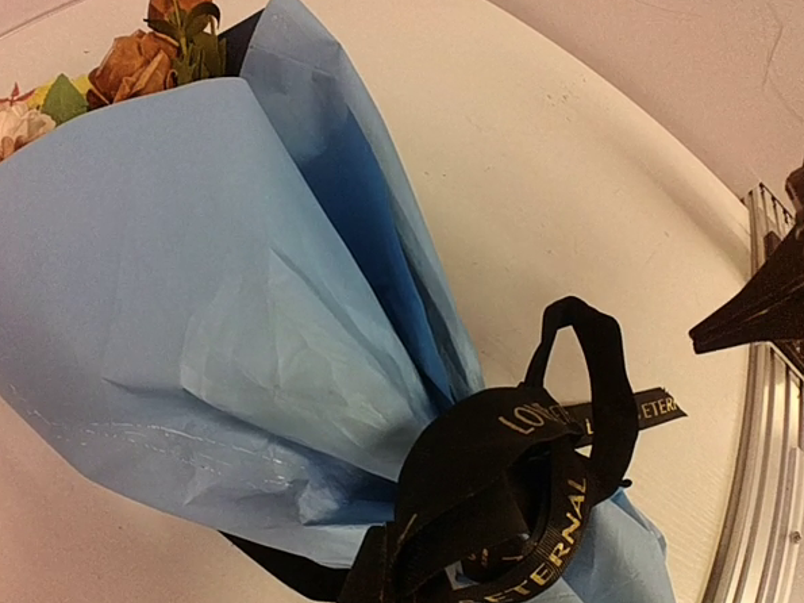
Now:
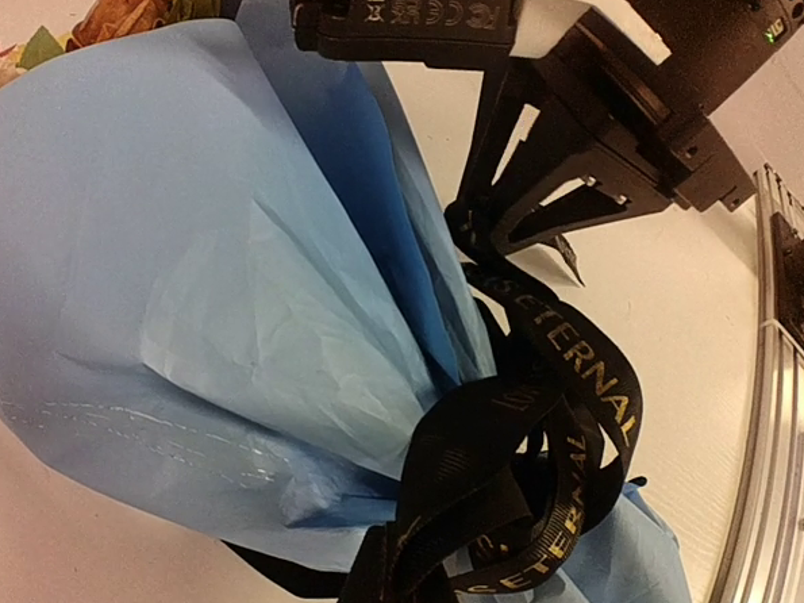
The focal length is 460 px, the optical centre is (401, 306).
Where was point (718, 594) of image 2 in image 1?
out of view
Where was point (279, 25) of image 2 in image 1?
[282, 76]
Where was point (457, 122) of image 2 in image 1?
[453, 157]
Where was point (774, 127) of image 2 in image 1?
[769, 147]
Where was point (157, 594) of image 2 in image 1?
[172, 596]
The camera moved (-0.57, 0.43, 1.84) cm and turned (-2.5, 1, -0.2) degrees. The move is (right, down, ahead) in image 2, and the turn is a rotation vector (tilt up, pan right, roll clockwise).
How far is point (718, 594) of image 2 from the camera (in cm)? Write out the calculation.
Match in image 1: out of view, so can't triangulate
Estimated depth ≈ 20.2 cm
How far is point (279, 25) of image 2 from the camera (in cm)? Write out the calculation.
Match in image 1: (282, 76)
Lens distortion: too large to triangulate
Estimated depth ≈ 16.3 cm
